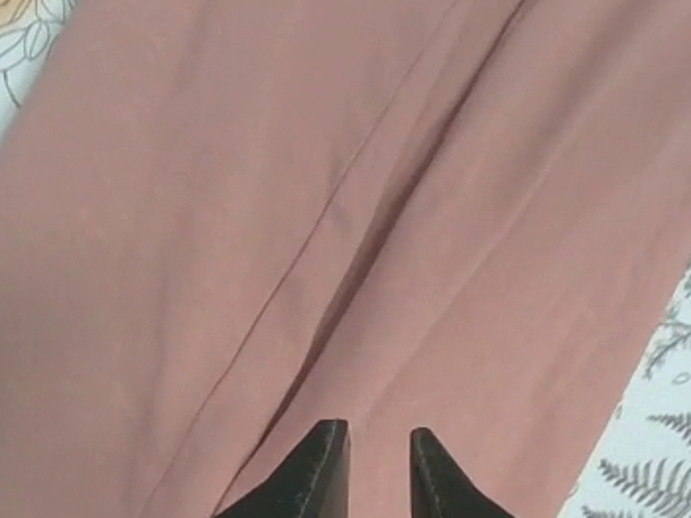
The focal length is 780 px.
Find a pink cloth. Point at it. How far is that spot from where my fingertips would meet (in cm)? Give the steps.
Where the fingertips would meet: pixel (373, 441), depth ≈ 14.9 cm
Pink cloth: pixel (371, 148), depth ≈ 25.3 cm
Forward = object depth - fingertip depth = 25.3 - 14.9 = 10.4 cm
Right of the fingertips ≈ -0.2 cm
Down from the fingertips ≈ -8.3 cm
Total distance = √(forward² + right² + down²) = √(10.4² + (-0.2)² + (-8.3)²) = 13.3 cm
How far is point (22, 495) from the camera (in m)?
0.223
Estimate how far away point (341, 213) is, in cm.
25.2
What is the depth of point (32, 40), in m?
0.210
